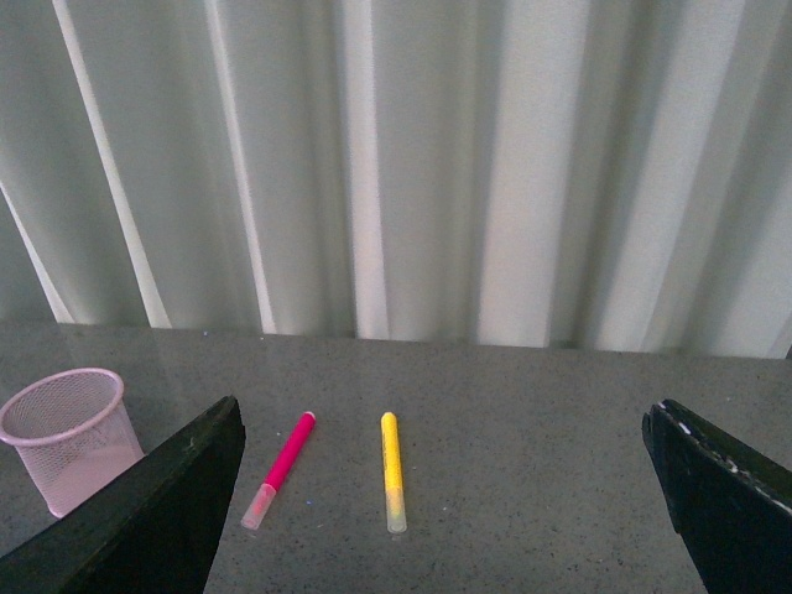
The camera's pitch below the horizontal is 28 deg.
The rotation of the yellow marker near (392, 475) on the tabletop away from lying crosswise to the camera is 86 deg.
